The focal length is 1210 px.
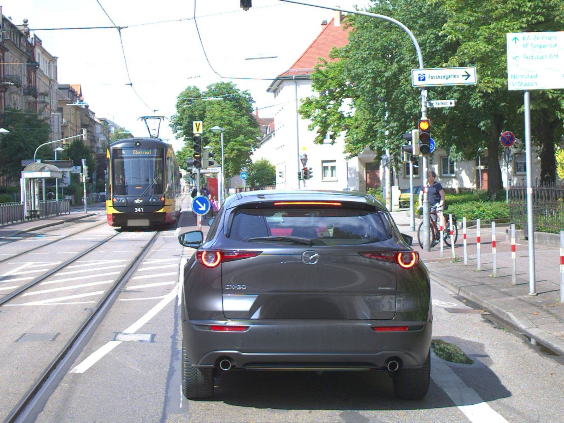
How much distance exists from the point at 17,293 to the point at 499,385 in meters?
9.92

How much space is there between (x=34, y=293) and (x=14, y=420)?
10.5m

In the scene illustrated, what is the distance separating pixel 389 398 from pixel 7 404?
2.76 metres

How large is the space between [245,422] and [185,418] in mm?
419

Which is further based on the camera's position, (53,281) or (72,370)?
(53,281)

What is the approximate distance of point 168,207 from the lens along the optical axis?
4425cm

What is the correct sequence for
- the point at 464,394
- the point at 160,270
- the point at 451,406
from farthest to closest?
1. the point at 160,270
2. the point at 464,394
3. the point at 451,406

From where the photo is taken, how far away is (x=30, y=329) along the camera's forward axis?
13.3 metres

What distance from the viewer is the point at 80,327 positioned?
13.3 metres

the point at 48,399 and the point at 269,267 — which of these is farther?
the point at 48,399

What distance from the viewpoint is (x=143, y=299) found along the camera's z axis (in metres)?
16.6

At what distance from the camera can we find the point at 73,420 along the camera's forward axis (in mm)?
7928

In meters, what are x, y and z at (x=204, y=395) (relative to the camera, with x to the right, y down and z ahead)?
(-0.55, 1.28, 8.48)

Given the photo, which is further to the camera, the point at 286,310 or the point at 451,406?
the point at 451,406

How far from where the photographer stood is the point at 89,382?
375 inches

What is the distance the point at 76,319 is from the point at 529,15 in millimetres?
23668

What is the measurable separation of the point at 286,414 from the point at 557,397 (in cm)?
224

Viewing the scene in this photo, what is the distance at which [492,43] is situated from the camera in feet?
114

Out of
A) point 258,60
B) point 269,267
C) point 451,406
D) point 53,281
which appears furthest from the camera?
point 258,60

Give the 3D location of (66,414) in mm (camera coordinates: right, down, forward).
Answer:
(-1453, 1364, 8160)

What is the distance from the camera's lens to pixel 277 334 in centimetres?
803

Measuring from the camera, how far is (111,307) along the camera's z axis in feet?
51.6

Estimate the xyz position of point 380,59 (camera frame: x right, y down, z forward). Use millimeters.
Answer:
(3978, -6104, 48745)
